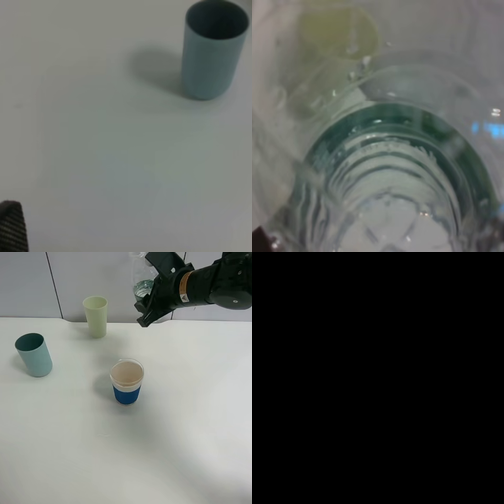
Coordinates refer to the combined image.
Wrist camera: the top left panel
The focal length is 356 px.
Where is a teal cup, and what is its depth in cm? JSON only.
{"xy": [215, 50], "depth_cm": 36.3}
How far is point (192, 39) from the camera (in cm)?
37.1
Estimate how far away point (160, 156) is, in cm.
37.3
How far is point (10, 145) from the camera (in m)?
0.38
